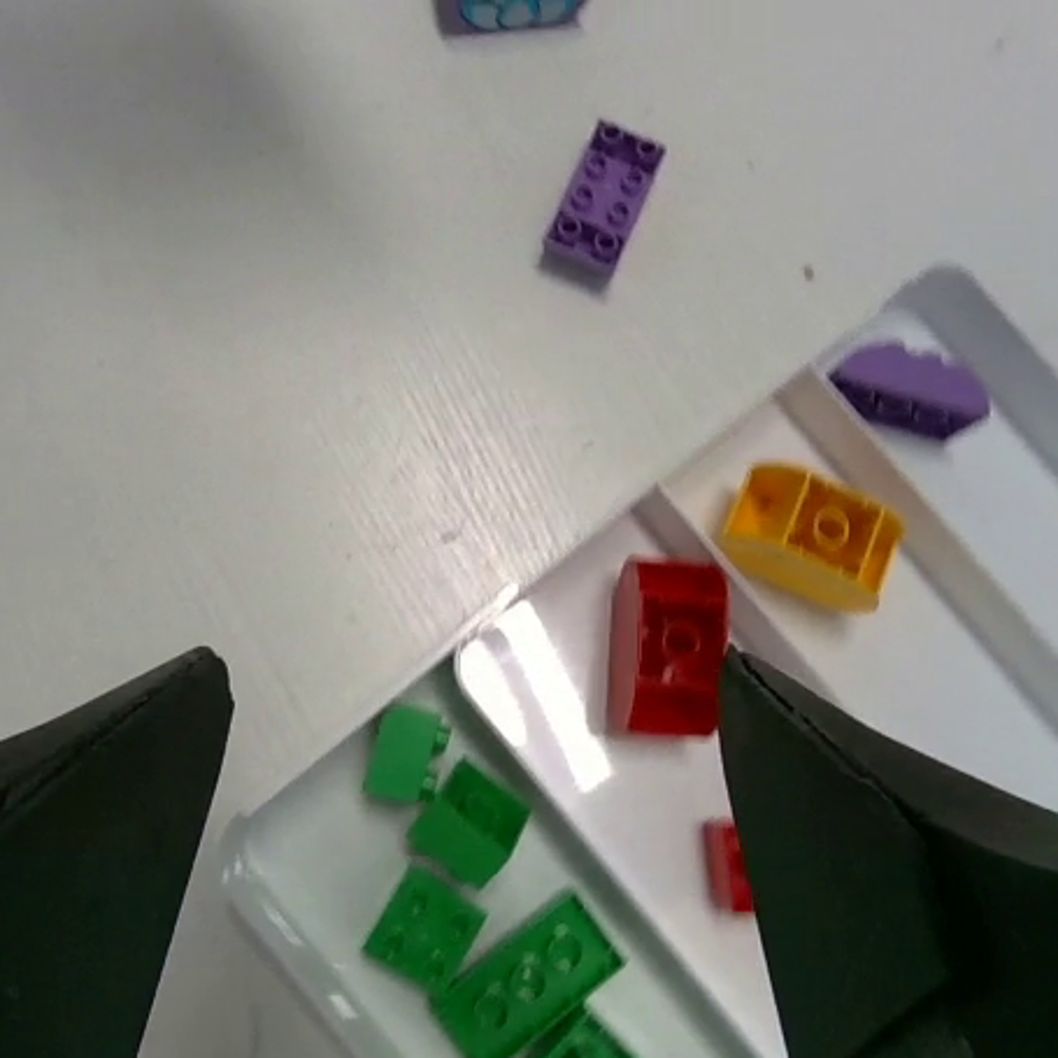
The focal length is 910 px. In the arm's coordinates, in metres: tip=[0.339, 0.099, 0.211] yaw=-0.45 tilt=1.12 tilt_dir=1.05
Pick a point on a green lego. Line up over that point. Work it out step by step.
Green lego: at (538, 975)
Going straight down, the gripper lands at: (421, 729)
Offset right in the image ≈ 0.044 m
Offset up in the image ≈ -0.083 m
Image right, in the arm's axes = (cos(yaw), sin(yaw)) = (cos(-0.45), sin(-0.45)) = (0.900, -0.435)
Image up, in the arm's axes = (-sin(yaw), cos(yaw)) = (0.435, 0.900)
Move = offset right × image right + offset up × image up = 0.044 × (0.900, -0.435) + (-0.083) × (0.435, 0.900) = (0.003, -0.094) m
Target = tip + move = (0.339, 0.099) + (0.003, -0.094) = (0.342, 0.005) m
Distance to move = √(0.003² + (-0.094)²) = 0.094 m
Lined up already (within 0.02 m)? 0.094 ≥ 0.02, so no
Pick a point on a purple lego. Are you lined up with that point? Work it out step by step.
Purple lego: at (919, 394)
Going straight down, the gripper lands at: (421, 729)
Offset right in the image ≈ 0.189 m
Offset up in the image ≈ 0.131 m
Image right, in the arm's axes = (cos(yaw), sin(yaw)) = (cos(-0.45), sin(-0.45)) = (0.900, -0.435)
Image up, in the arm's axes = (-sin(yaw), cos(yaw)) = (0.435, 0.900)
Move = offset right × image right + offset up × image up = 0.189 × (0.900, -0.435) + 0.131 × (0.435, 0.900) = (0.227, 0.036) m
Target = tip + move = (0.339, 0.099) + (0.227, 0.036) = (0.566, 0.135) m
Distance to move = √(0.227² + 0.036²) = 0.230 m
Lined up (within 0.02 m)? 0.230 ≥ 0.02, so no
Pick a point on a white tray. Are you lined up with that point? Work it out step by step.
White tray: at (1054, 645)
Going straight down, the gripper lands at: (421, 729)
Offset right in the image ≈ 0.259 m
Offset up in the image ≈ 0.039 m
Image right, in the arm's axes = (cos(yaw), sin(yaw)) = (cos(-0.45), sin(-0.45)) = (0.900, -0.435)
Image up, in the arm's axes = (-sin(yaw), cos(yaw)) = (0.435, 0.900)
Move = offset right × image right + offset up × image up = 0.259 × (0.900, -0.435) + 0.039 × (0.435, 0.900) = (0.250, -0.078) m
Target = tip + move = (0.339, 0.099) + (0.250, -0.078) = (0.589, 0.021) m
Distance to move = √(0.250² + (-0.078)²) = 0.262 m
Lined up (within 0.02 m)? 0.262 ≥ 0.02, so no
